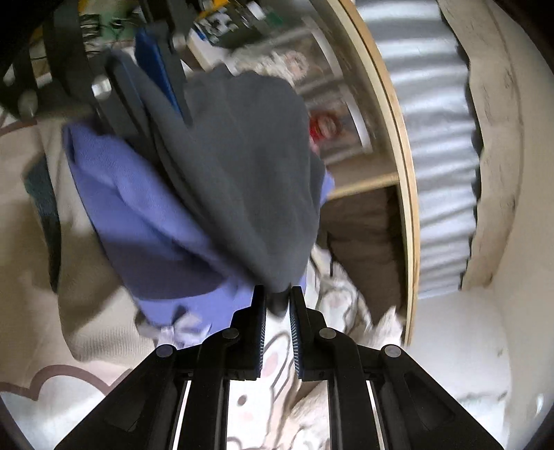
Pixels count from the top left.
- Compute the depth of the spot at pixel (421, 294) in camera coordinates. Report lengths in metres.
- Looks like 1.047 meters.
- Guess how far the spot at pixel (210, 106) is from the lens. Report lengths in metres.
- It's roughly 0.116 meters from the lens.
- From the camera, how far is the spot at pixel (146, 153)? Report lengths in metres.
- Around 0.074 meters.
